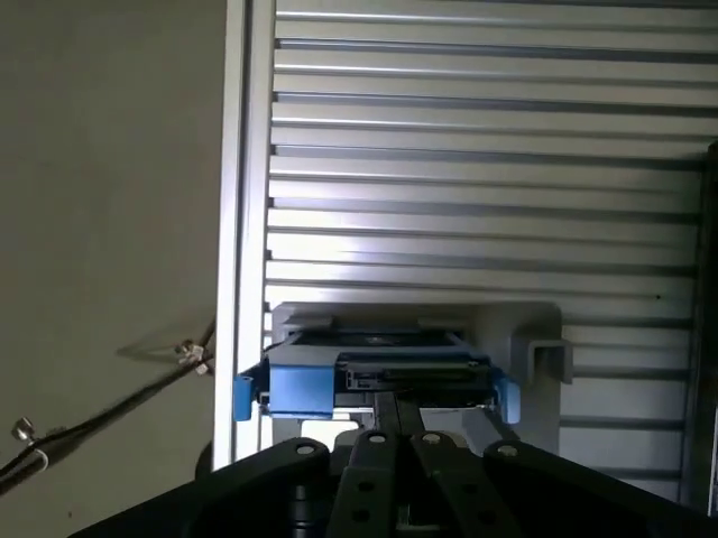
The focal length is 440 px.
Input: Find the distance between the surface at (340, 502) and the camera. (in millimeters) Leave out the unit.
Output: 80
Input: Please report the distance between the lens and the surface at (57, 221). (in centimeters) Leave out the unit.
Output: 114.0
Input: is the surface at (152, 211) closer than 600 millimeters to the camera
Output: No
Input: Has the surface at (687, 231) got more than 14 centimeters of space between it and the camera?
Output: Yes
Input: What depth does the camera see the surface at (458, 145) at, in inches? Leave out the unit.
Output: 13.0
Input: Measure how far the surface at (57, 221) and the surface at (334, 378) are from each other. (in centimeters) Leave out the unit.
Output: 125.3
